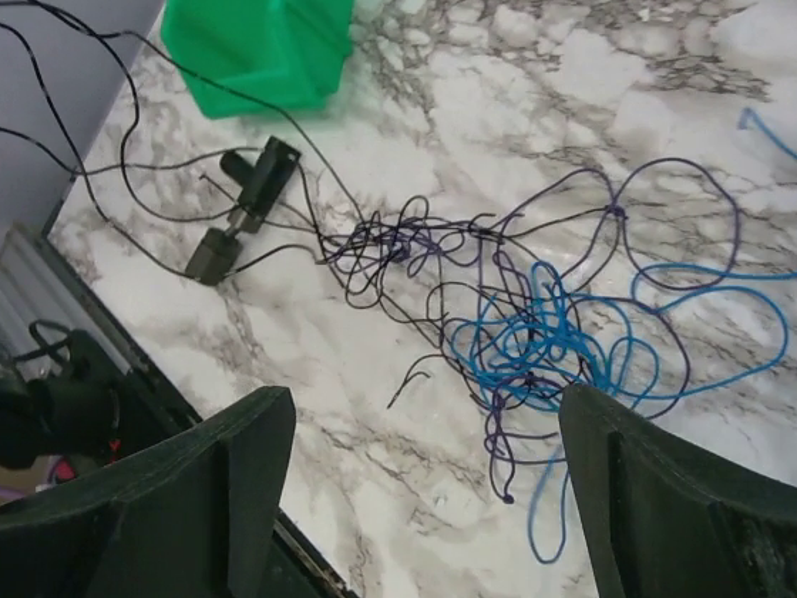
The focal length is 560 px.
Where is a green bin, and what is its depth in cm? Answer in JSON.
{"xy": [238, 20], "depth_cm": 45.8}
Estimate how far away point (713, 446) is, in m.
0.279
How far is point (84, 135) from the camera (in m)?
0.615
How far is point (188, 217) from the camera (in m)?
0.487
